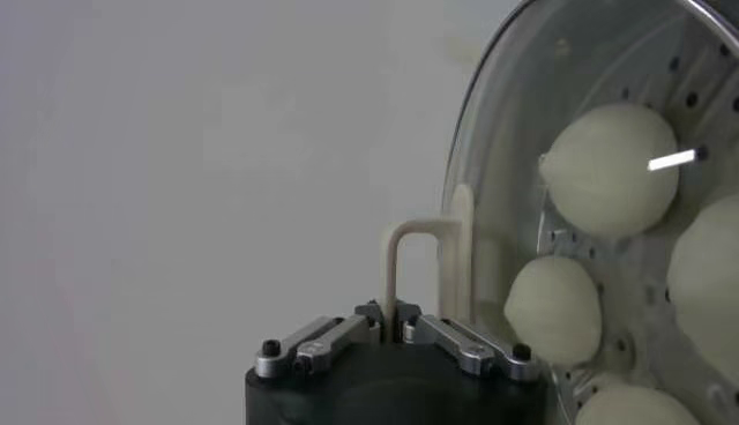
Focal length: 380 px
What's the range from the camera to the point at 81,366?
Somewhere near 51 centimetres.
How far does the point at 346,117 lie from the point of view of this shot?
Roughly 56 centimetres.
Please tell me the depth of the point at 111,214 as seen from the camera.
Close to 53 centimetres.
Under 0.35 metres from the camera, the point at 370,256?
No
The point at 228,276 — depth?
Roughly 53 centimetres.
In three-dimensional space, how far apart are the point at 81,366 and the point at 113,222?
roughly 20 centimetres
